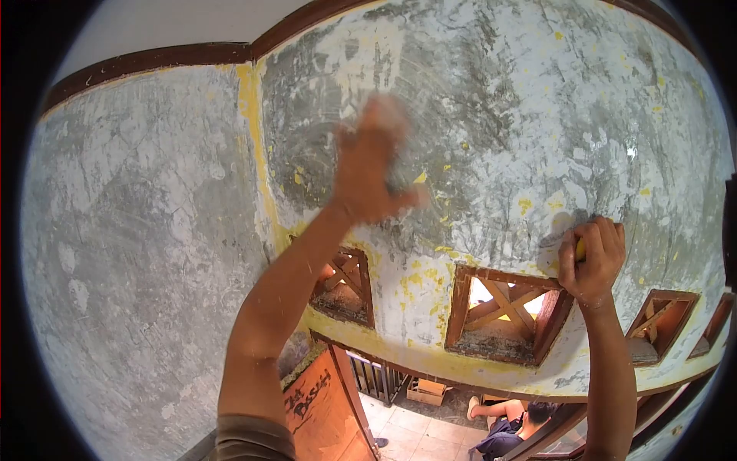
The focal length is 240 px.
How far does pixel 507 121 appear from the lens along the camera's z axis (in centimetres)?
22.7

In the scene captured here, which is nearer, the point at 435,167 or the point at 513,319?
the point at 435,167

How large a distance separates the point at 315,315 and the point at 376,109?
0.522 m

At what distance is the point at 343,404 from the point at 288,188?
0.818 m

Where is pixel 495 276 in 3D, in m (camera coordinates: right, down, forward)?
(0.165, 0.064, 0.312)

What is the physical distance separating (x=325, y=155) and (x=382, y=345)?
419mm

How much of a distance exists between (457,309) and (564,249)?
0.207 m

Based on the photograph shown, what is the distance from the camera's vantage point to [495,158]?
25.2cm

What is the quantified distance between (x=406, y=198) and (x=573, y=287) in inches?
10.03

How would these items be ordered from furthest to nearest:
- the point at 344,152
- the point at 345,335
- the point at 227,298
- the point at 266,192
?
1. the point at 345,335
2. the point at 266,192
3. the point at 227,298
4. the point at 344,152

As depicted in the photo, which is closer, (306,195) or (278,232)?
(306,195)

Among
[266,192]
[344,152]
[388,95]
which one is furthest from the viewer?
[266,192]

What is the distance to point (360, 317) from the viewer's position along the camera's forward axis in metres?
0.506

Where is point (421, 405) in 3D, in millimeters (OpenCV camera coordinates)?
(449, 1956, 2107)

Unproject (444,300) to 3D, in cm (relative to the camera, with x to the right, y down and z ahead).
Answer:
(10.3, 11.1, 36.6)

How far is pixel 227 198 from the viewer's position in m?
0.394

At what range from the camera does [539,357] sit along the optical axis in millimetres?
320

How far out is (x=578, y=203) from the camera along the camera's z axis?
21.4cm

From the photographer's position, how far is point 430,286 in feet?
1.218

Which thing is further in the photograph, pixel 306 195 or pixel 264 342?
pixel 306 195

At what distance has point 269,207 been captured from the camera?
1.626 feet

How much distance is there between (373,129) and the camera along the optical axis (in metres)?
0.311

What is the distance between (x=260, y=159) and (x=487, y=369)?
64.9 centimetres
